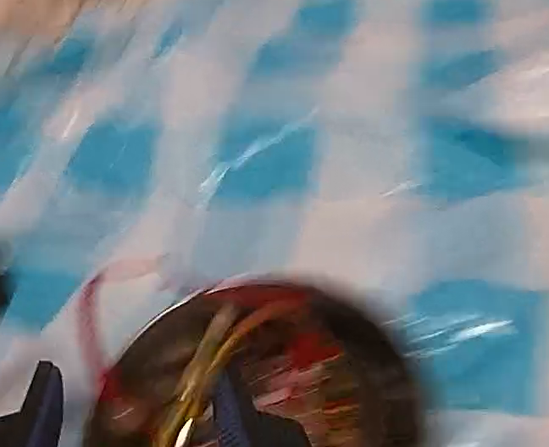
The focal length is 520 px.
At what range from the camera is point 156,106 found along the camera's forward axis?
318 millimetres

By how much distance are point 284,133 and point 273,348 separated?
15.5 cm

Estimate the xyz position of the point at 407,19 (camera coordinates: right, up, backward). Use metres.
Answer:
(0.111, 0.157, -0.381)

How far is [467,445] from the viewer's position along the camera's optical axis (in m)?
0.152

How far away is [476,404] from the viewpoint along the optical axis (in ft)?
0.533

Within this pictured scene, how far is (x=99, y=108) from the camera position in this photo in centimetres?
32.9

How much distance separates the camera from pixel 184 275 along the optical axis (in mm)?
245

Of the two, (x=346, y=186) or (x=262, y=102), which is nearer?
(x=346, y=186)

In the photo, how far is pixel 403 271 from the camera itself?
0.697 feet

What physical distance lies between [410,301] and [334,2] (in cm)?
30.8

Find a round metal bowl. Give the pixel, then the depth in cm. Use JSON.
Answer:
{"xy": [357, 353], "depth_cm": 14.6}

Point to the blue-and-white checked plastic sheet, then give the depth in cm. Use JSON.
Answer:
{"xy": [306, 158], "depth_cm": 27.4}

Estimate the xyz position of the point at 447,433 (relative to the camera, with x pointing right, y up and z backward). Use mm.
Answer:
(61, -67, -158)

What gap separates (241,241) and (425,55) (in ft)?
0.637

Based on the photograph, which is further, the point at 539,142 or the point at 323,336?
the point at 539,142

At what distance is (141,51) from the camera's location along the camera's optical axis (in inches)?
15.07

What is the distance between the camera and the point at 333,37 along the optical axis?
0.387 meters

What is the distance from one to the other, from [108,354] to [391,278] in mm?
126

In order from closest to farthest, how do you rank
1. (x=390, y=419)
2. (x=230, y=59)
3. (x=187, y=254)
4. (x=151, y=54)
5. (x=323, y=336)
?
(x=390, y=419) < (x=323, y=336) < (x=187, y=254) < (x=230, y=59) < (x=151, y=54)
